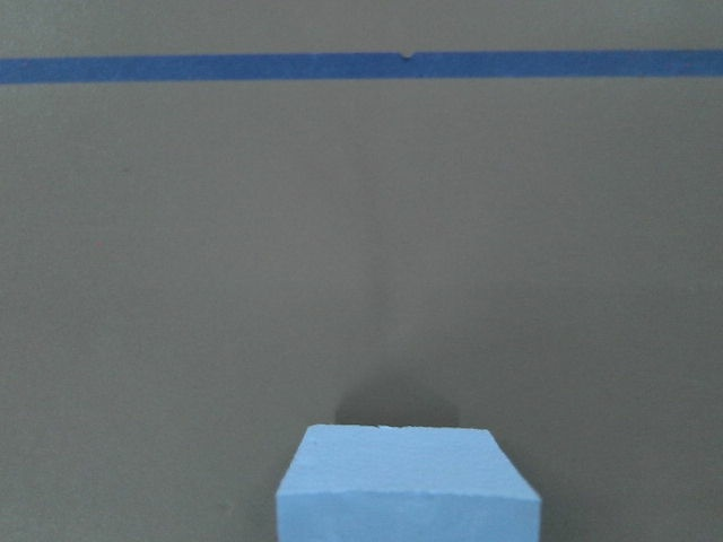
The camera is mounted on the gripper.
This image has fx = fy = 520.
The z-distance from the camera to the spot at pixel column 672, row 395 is 192 millimetres.
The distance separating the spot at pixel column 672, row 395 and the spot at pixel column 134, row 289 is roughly 204 millimetres.
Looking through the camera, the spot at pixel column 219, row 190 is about 201 millimetres away.
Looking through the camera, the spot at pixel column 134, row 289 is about 199 millimetres away.
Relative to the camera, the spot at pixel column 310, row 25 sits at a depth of 203 millimetres.
